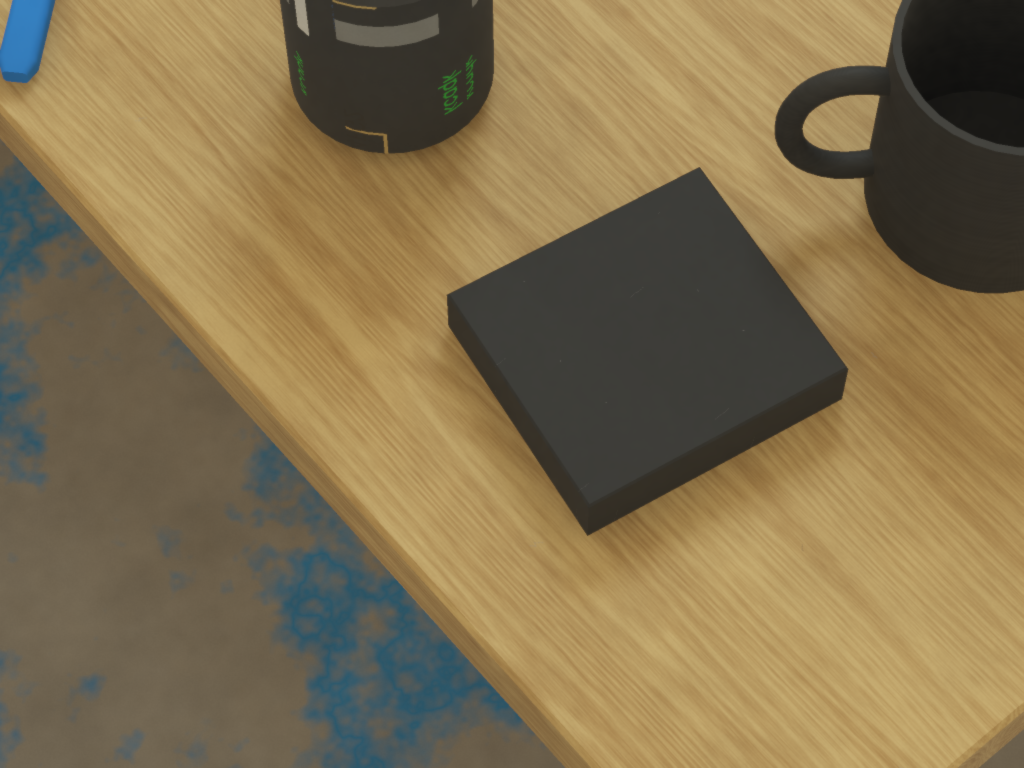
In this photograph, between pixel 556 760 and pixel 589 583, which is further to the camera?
pixel 556 760

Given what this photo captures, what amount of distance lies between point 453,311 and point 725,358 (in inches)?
3.80

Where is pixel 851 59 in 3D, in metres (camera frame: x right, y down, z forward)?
(0.127, -0.122, 1.032)

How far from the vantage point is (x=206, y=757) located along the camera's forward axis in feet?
5.147

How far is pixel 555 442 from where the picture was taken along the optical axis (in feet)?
3.050

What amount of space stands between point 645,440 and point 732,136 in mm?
145

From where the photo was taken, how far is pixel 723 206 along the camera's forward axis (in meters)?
0.974

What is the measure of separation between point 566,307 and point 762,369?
7.1cm

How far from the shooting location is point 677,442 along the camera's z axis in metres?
0.929

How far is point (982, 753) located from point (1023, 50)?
257mm

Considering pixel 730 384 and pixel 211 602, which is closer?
pixel 730 384

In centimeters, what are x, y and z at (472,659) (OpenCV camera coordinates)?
(-1.4, 9.4, 94.3)

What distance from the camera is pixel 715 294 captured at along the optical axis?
95.7 cm

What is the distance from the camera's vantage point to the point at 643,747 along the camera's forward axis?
0.903 m

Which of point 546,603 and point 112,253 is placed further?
point 112,253

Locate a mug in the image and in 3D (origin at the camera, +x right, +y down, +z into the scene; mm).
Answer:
[924,159], at (140, -76, 932)

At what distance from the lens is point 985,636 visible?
0.921 m

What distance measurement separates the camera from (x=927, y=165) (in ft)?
3.062
